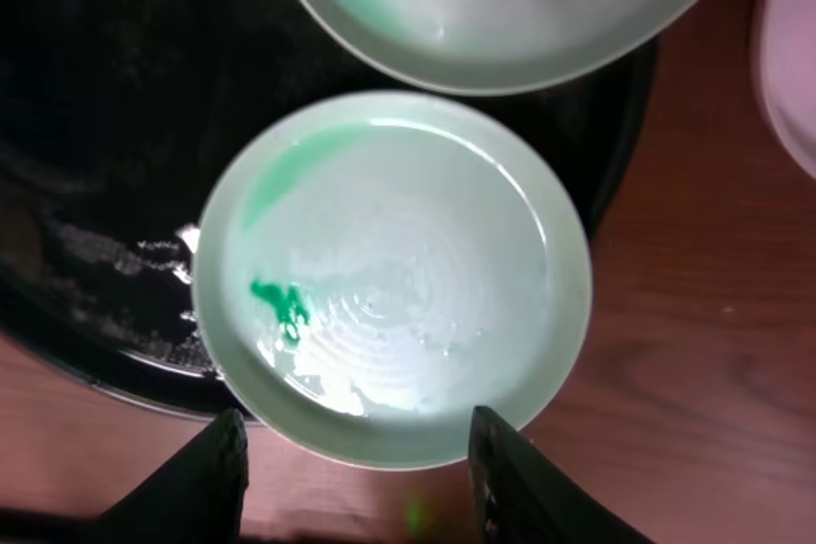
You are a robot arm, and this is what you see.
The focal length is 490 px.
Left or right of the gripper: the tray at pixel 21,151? Left
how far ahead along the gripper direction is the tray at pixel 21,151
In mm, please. 170mm
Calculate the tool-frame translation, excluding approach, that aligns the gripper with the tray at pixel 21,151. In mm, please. 163mm to the left; 25mm up
